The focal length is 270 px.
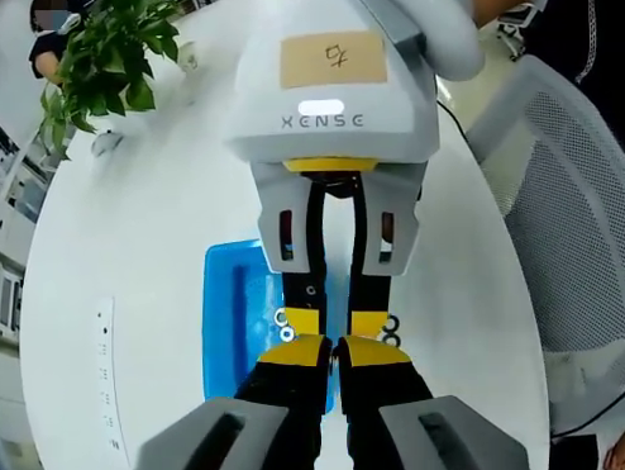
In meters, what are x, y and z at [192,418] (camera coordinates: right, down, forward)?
(-0.030, 0.046, 0.050)

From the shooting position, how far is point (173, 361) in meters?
0.280

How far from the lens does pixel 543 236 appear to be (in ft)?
0.872

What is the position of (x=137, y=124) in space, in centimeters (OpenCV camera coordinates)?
(-45.7, -26.9, 53.4)

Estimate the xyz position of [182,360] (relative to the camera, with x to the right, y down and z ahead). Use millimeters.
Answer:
(-163, 158, 279)

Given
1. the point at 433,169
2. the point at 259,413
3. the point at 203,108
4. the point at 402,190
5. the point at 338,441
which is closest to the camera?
the point at 259,413

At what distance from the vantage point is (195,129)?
1.475ft

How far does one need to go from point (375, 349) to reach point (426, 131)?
8.0 centimetres

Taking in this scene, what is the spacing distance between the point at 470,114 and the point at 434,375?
1496 millimetres

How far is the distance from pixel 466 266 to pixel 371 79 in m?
0.265

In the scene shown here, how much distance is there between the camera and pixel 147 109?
413 mm

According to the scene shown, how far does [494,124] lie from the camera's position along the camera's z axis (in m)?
0.270

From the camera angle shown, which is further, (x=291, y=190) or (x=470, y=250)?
(x=470, y=250)

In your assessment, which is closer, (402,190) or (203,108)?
(402,190)

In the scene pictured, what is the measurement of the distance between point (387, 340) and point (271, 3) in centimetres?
114.8

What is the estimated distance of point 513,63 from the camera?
4.294 feet

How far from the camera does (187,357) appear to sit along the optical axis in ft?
0.916

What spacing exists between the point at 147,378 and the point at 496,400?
422 mm

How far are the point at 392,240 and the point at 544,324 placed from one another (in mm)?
345

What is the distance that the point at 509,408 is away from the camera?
0.179 meters

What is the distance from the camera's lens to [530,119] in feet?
0.749

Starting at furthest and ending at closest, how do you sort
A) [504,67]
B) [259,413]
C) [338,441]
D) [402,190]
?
[504,67]
[338,441]
[402,190]
[259,413]

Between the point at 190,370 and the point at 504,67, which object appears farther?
the point at 504,67
